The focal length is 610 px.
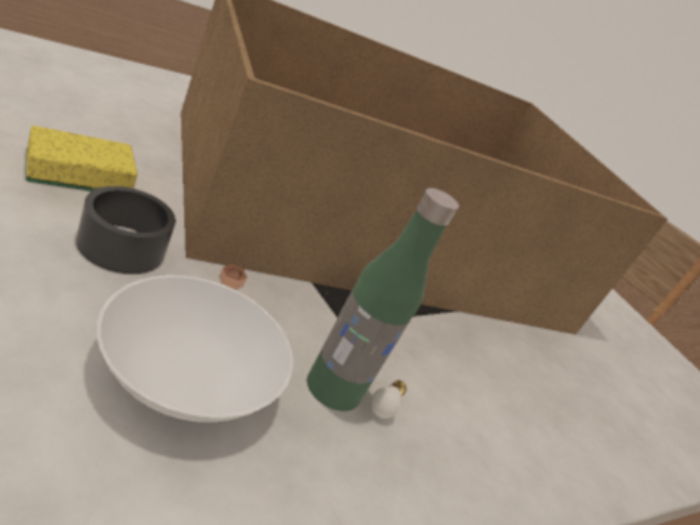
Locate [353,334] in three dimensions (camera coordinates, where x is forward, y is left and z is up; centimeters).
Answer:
(54.8, -0.3, -6.5)

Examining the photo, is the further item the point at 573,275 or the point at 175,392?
the point at 573,275

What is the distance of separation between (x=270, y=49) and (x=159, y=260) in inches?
18.26

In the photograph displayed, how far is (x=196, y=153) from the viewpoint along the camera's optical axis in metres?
0.761

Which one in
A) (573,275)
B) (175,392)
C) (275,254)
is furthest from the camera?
(573,275)

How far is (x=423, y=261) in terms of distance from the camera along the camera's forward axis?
51.9 centimetres

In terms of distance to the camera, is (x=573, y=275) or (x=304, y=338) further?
(x=573, y=275)

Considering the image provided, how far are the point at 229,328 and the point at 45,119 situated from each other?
1.419 feet

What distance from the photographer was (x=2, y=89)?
81.4cm

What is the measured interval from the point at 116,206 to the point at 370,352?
1.072 ft

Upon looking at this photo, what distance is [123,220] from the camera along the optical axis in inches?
26.64

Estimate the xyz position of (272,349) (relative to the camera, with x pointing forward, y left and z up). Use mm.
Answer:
(575, 73, -82)

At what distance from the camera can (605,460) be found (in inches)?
27.87

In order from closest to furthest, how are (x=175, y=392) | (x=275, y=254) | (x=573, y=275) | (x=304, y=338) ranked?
(x=175, y=392), (x=304, y=338), (x=275, y=254), (x=573, y=275)

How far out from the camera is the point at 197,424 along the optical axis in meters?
0.510

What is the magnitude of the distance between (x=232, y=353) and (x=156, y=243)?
140mm

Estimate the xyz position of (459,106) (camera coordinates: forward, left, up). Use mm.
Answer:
(1095, -197, 283)

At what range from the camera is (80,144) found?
28.26 inches

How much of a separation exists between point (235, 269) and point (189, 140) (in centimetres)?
25.4

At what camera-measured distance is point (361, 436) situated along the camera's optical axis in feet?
1.892

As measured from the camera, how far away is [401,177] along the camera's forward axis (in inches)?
27.02

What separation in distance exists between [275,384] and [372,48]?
0.656 metres
